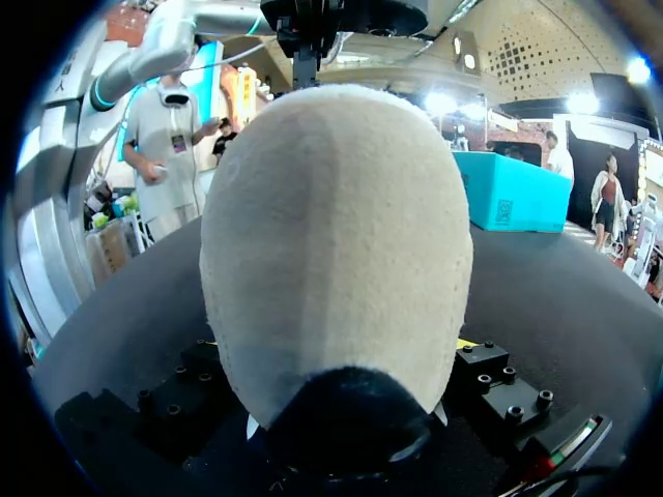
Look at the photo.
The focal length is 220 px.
Please tell me whether point [457, 132] or point [189, 263] is farther from the camera. point [457, 132]
Please tell me whether point [487, 97] or point [183, 164] is farther from the camera. point [487, 97]
Please tell me whether point [481, 135] or point [308, 258] is farther from the camera. point [481, 135]
Could you work out the distance between point [308, 258] and point [183, 164], in centimeters? 113.3 centimetres
If I'm looking through this camera, how far away is point [414, 292], in centimeters? 4.5 centimetres
Point [457, 132] and point [189, 263]: distance, in centimeters? 471.8 centimetres
